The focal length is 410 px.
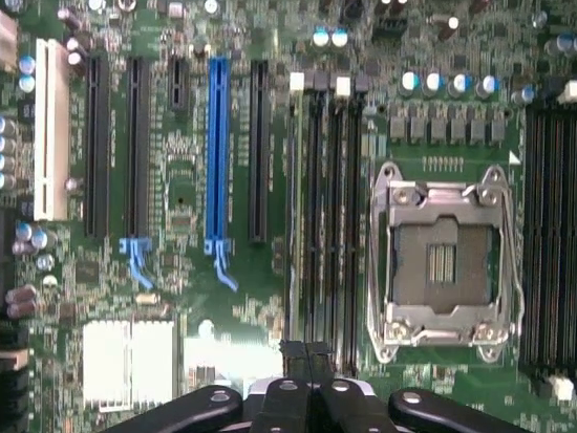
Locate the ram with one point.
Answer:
(294, 200)

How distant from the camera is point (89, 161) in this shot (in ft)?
0.678

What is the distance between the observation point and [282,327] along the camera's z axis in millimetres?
213

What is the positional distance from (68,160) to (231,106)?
3.43 inches

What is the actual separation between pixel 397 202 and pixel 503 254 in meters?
0.063

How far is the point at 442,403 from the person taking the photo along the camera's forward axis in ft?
0.319

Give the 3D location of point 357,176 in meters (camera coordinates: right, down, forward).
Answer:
(0.035, -0.020, 0.213)

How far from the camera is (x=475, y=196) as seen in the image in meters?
0.212

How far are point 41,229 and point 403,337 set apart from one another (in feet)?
0.629

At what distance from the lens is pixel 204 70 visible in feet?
0.699

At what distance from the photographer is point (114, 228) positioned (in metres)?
0.211

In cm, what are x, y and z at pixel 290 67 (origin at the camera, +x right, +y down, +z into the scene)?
(0.1, -7.7, 21.4)

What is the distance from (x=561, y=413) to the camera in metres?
0.216

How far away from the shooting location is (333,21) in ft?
0.706

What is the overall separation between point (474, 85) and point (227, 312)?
176mm
